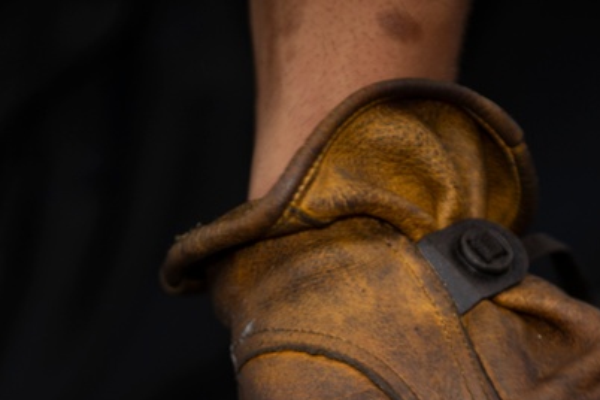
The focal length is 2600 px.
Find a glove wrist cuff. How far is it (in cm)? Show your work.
Location: (382, 175)
Edge pixels: (167, 252), (520, 130)
Size in pixels = √((520 - 167)² + (252 - 130)²) = 373 px
Real size ≈ 10.6 cm
Depth = focal length × real size / size in pixels = 2600 × 10.6 / 373 = 73.9 cm
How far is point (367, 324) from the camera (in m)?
0.71
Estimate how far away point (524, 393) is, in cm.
71.3
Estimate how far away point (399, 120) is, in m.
0.73
